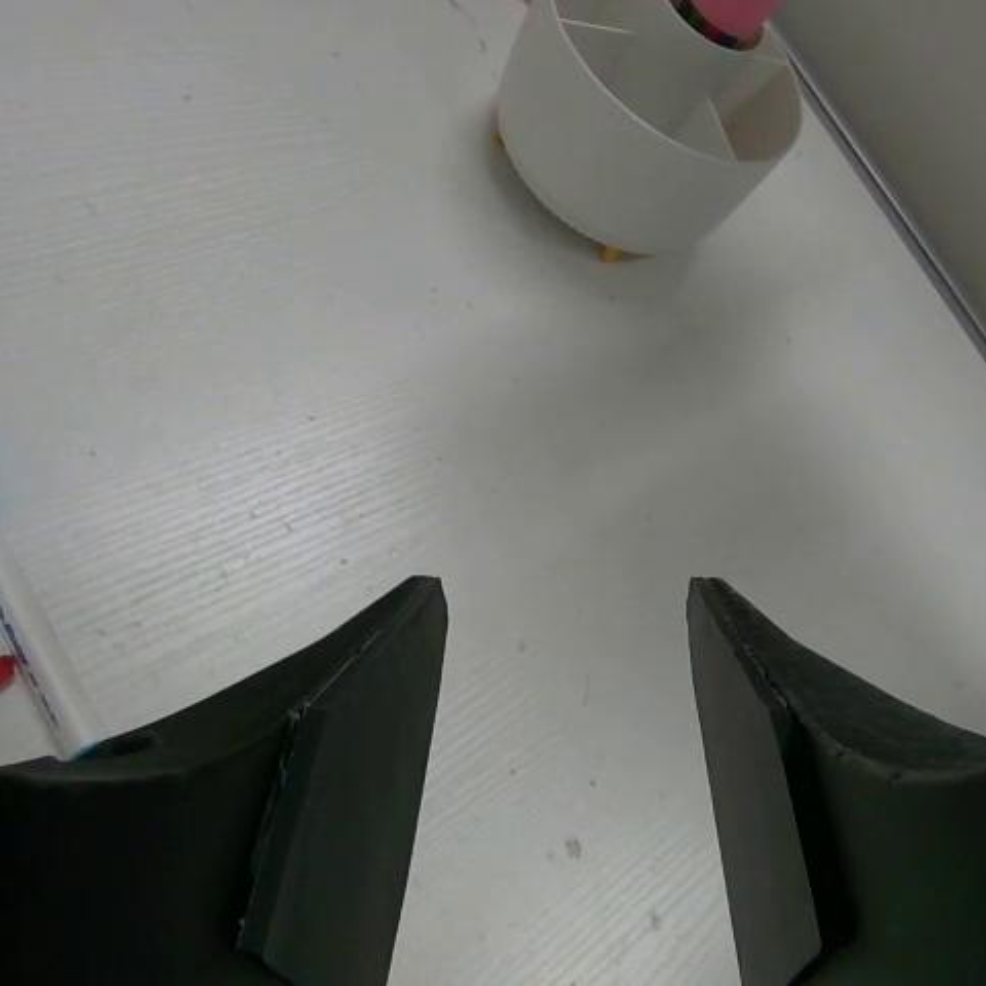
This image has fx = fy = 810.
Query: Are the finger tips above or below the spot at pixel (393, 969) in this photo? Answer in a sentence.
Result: The finger tips appear above the spot at pixel (393, 969) in the photo.
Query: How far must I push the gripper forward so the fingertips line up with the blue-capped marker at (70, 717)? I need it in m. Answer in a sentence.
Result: For the fingertips to be even with the blue-capped marker at (70, 717), the arm must advance 0.026 m.
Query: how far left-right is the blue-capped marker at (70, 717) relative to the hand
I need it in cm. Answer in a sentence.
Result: The sideways correction needed to align the end effector with the blue-capped marker at (70, 717) is 16.2 cm to the left.
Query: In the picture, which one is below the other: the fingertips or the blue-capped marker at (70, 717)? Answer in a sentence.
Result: The blue-capped marker at (70, 717) appears below the fingertips in the picture.
